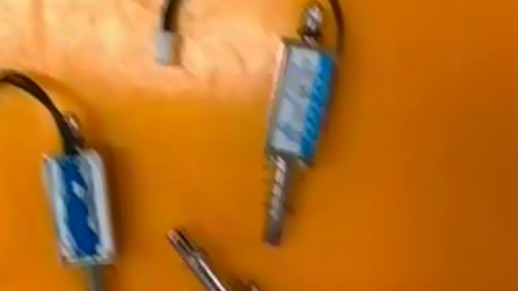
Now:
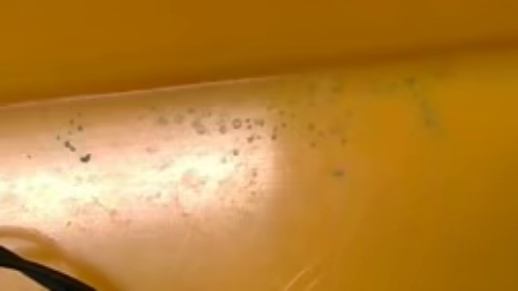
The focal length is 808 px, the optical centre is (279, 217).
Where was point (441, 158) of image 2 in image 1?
out of view
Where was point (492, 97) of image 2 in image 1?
out of view
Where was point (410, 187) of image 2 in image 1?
out of view
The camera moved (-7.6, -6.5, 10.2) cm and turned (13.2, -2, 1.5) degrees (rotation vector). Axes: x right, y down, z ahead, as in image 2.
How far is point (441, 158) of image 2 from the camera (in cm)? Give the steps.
In image 1: out of view, so can't triangulate
Estimated depth ≈ 11.9 cm
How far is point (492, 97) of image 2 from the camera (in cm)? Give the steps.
In image 1: out of view, so can't triangulate
Estimated depth ≈ 11.8 cm
